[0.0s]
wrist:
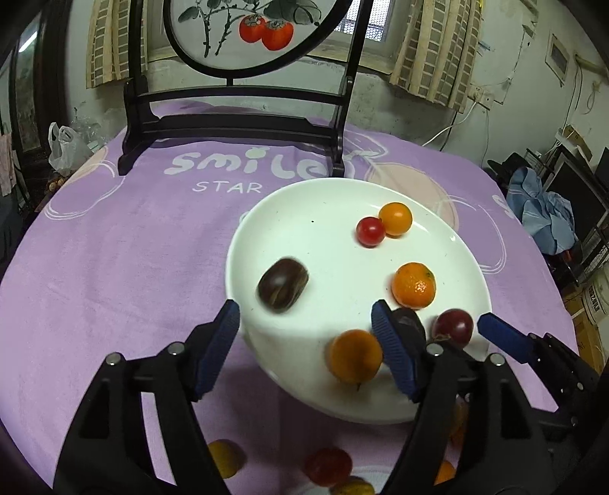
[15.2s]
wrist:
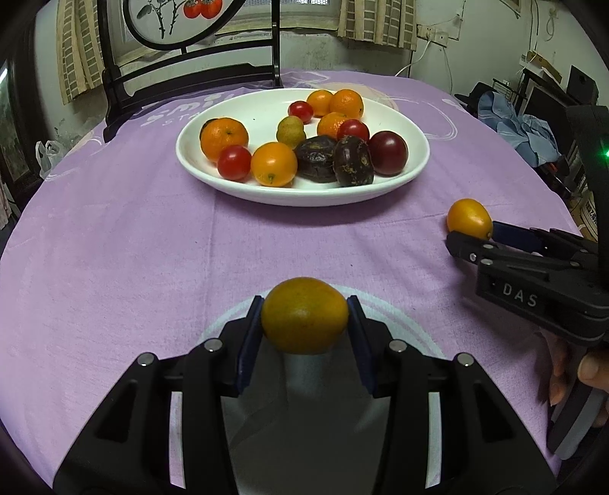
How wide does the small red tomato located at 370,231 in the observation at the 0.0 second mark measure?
Around 31 millimetres, I'd say.
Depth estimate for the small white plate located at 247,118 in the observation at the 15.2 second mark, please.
The small white plate located at 247,118 in the observation at the 15.2 second mark sits about 272 millimetres away.
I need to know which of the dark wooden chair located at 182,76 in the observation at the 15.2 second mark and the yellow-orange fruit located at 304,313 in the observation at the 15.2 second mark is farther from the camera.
The more distant is the dark wooden chair.
